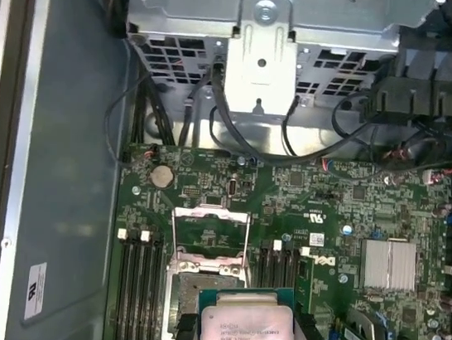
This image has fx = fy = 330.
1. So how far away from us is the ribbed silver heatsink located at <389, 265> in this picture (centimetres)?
about 28.5 centimetres
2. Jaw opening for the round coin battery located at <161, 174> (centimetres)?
about 2.0 centimetres
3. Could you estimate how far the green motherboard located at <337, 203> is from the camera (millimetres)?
about 300 millimetres
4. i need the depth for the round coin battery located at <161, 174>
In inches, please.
about 11.8 inches
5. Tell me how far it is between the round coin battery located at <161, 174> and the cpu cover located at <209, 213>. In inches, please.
about 2.2 inches
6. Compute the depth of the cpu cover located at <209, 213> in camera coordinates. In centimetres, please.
about 30.0 centimetres
